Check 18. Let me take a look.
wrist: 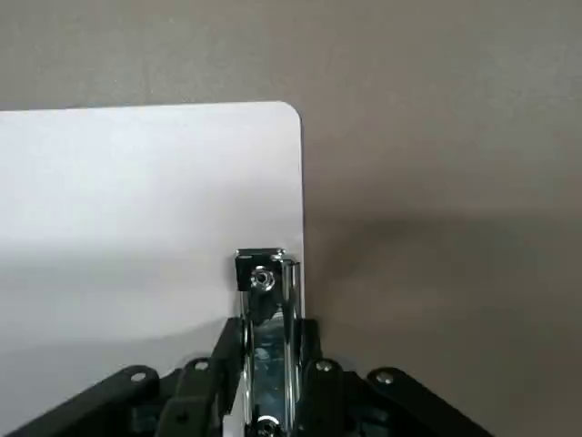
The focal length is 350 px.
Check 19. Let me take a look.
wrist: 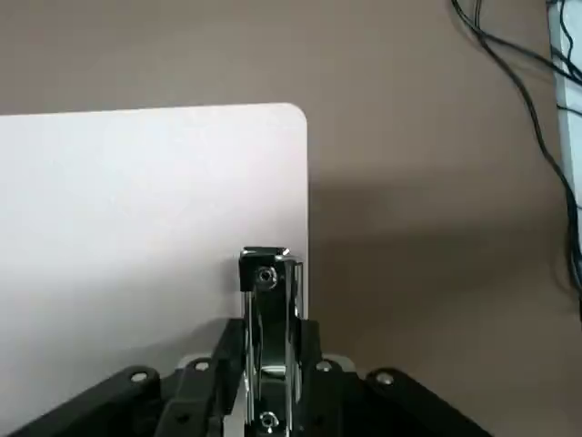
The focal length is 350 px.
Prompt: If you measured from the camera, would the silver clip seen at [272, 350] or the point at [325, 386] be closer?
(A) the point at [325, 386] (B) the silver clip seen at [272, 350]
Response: (A)

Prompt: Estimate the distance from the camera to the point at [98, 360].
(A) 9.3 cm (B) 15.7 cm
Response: (B)

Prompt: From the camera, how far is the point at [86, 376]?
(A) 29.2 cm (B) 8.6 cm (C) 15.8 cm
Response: (C)

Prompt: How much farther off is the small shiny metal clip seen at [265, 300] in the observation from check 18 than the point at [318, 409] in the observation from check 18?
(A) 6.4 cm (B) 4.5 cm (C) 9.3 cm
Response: (A)

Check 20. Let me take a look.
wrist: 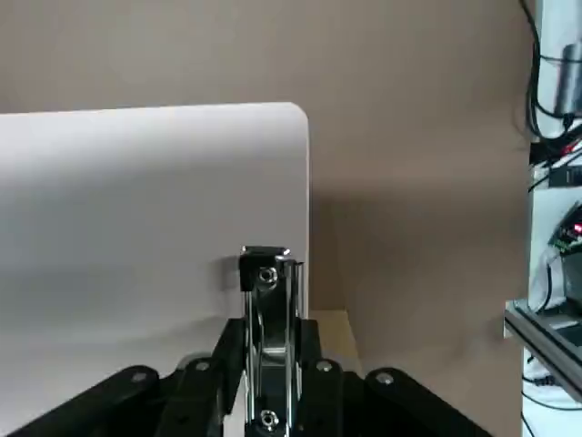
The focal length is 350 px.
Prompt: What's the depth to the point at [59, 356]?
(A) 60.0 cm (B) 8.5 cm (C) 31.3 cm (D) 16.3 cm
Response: (D)

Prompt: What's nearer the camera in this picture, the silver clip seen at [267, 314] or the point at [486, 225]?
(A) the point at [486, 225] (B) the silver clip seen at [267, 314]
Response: (B)

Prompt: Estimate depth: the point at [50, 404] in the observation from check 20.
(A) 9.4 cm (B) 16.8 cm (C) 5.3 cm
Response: (B)

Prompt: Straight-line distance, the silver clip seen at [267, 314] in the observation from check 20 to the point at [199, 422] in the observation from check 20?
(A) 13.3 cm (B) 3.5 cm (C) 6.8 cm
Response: (C)

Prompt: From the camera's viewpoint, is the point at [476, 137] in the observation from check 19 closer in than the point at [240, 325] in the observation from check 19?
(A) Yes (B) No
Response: (B)

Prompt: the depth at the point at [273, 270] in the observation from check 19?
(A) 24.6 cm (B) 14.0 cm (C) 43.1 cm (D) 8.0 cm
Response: (B)

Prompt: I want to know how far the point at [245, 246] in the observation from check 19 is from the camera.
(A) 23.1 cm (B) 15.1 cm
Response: (B)

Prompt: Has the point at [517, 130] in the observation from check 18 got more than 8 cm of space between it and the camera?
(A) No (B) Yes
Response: (B)

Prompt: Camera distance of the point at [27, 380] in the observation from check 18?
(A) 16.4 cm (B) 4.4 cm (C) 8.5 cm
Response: (A)

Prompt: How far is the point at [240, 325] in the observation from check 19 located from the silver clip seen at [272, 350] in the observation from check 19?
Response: 1.7 cm

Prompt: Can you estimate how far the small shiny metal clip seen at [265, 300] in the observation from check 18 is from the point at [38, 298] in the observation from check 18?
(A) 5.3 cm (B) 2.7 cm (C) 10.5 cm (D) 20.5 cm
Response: (C)

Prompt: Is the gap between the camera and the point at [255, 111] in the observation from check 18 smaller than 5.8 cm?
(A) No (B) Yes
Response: (A)

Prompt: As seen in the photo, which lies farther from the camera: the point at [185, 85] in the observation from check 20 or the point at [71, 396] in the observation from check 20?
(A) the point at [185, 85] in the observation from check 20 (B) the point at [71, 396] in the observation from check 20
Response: (A)

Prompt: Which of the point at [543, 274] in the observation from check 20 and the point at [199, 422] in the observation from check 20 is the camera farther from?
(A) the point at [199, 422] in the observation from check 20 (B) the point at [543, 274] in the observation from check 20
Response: (B)

